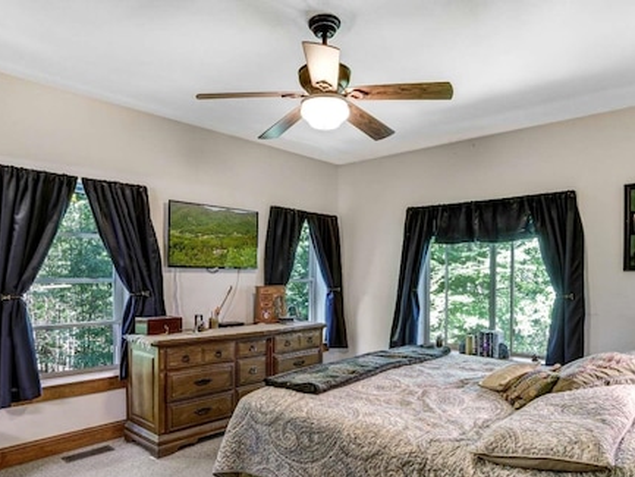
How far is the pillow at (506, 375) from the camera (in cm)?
257.4
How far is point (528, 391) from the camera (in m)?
2.340
